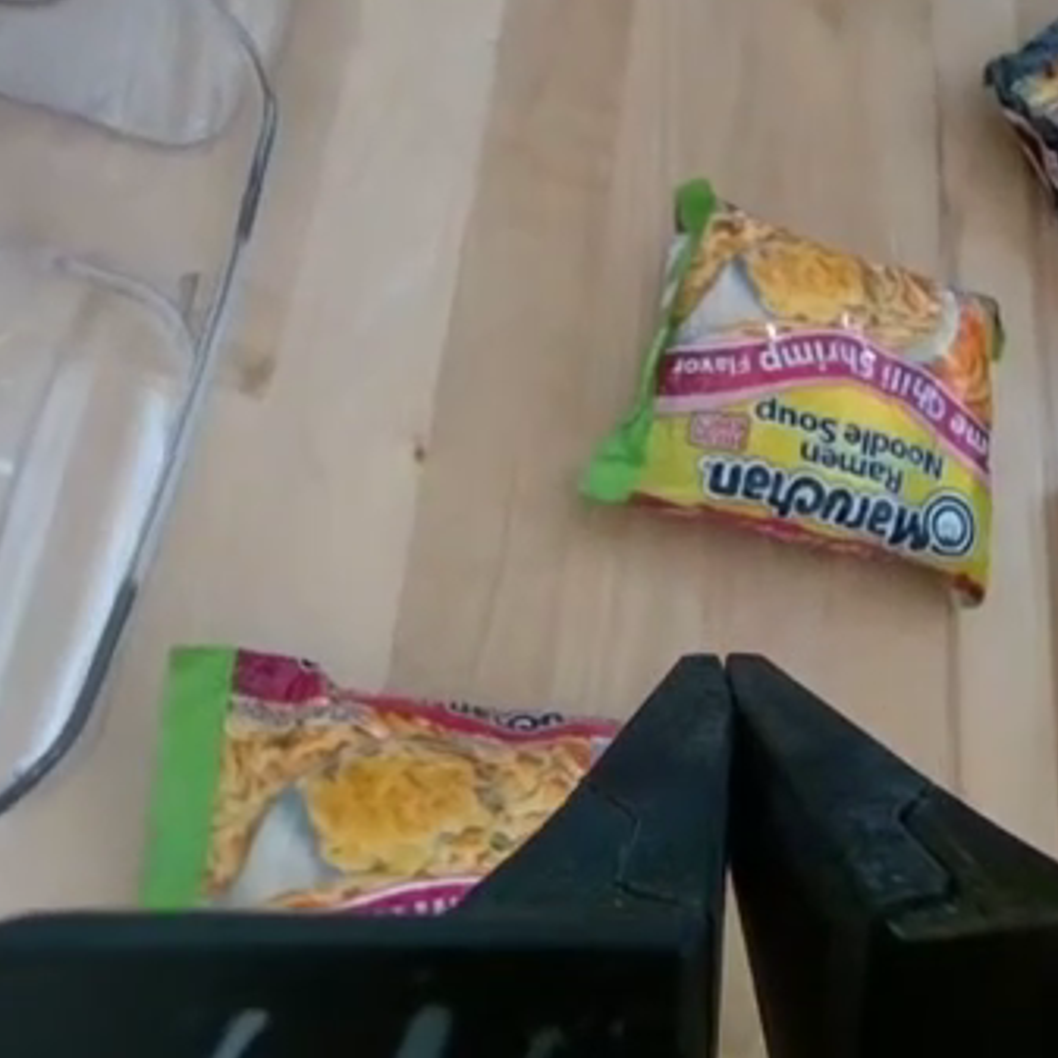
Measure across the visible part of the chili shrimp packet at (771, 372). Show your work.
True span ≈ 11.9 cm
Opposite edges: (653, 342), (990, 430)
Span in pixels = sqrt((990 - 653)^2 + (430 - 342)^2) = 348 px
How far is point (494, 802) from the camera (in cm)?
24.4
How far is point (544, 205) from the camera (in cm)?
34.3
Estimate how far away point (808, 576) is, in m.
0.341
